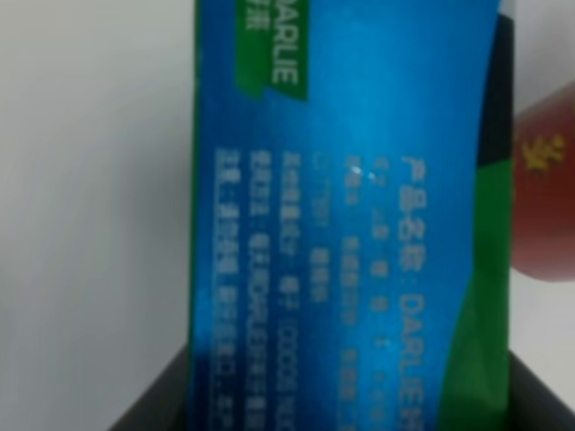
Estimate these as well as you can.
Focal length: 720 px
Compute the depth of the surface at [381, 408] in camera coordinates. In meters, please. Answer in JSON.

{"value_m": 0.101}

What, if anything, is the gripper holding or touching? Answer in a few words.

A blue and green DARLIE box

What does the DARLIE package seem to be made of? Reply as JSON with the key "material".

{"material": "cardboard"}

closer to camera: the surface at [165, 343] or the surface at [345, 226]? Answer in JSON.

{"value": "surface at [345, 226]"}

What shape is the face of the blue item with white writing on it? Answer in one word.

Rectangular

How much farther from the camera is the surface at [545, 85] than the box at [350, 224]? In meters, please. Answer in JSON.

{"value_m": 0.193}

